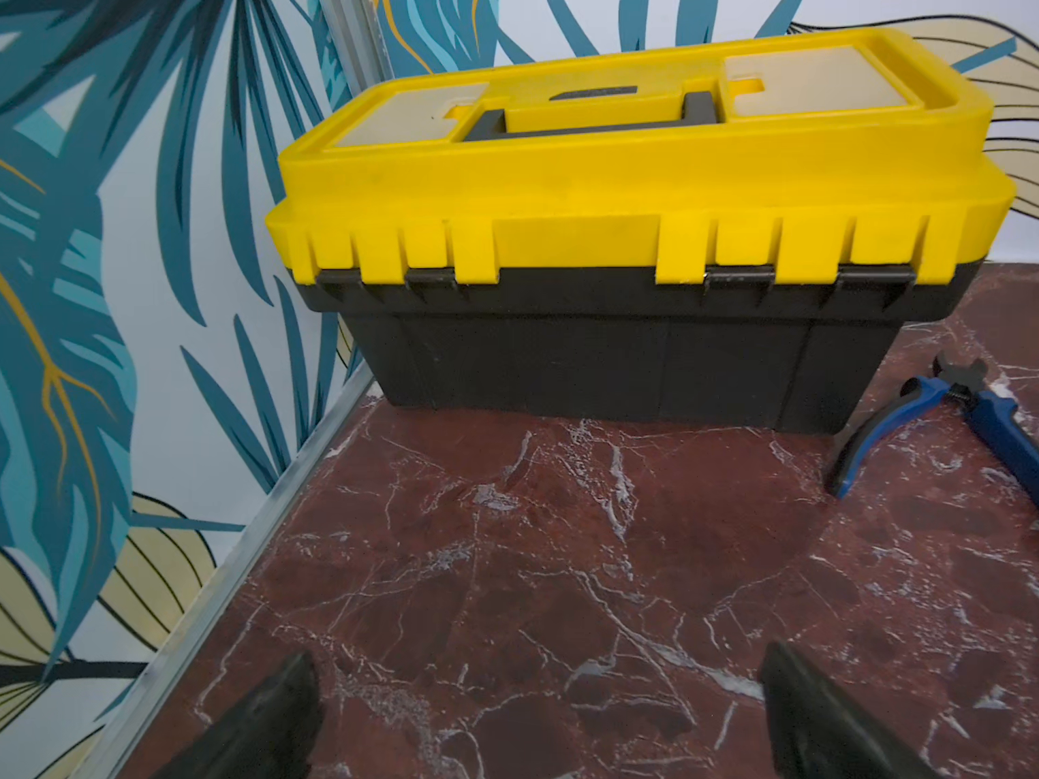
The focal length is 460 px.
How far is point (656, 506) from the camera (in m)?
0.286
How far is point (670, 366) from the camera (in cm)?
27.8
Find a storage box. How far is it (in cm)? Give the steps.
Location: (653, 233)
Edge pixels: (300, 288), (1005, 213)
Apparent size = √((1005 - 300)² + (288 - 213)²) = 709 px
True size ≈ 33.3 cm
Distance from the camera = focal length × true size / apparent size = 460 × 33.3 / 709 = 21.6 cm
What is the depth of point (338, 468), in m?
0.338
